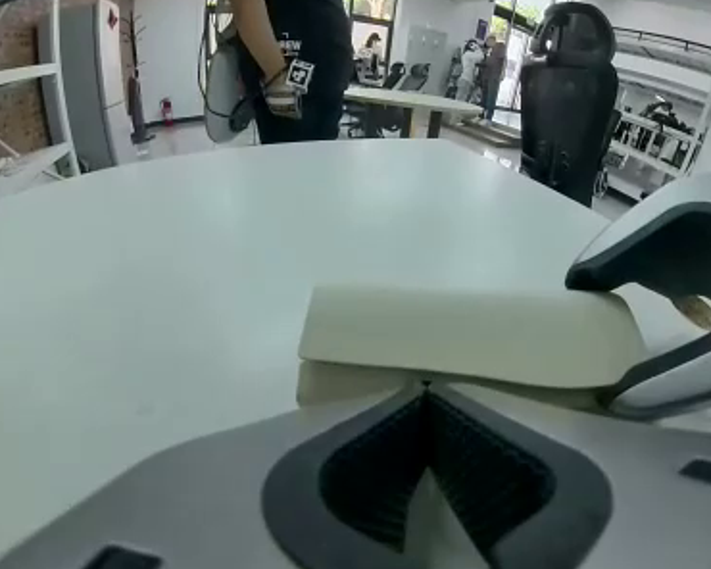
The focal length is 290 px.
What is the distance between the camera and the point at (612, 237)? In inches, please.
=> approx. 4.4 inches
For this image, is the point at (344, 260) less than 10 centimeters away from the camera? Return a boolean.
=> false
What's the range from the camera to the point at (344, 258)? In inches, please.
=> approx. 8.3 inches
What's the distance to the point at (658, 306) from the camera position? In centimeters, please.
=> approx. 15.5 centimeters
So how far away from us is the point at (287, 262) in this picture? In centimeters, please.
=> approx. 20.6 centimeters
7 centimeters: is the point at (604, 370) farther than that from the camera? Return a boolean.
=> true
